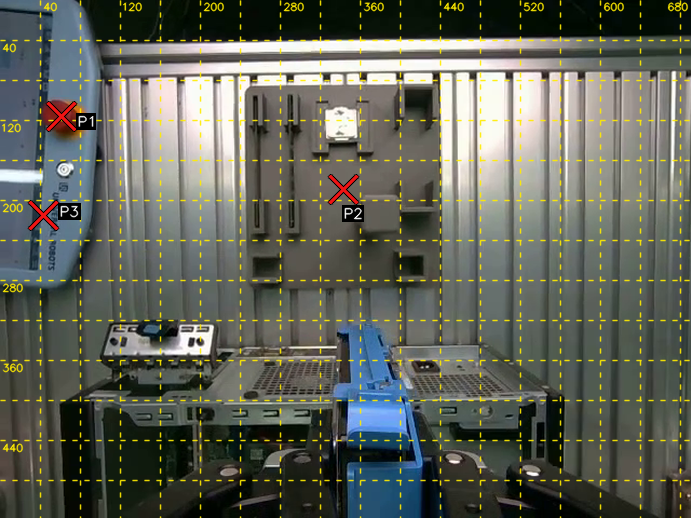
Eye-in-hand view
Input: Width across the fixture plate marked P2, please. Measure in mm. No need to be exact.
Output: about 201 mm
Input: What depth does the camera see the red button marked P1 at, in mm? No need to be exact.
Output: about 409 mm
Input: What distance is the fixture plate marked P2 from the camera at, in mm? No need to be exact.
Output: about 459 mm
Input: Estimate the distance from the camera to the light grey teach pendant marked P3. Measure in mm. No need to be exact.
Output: about 431 mm
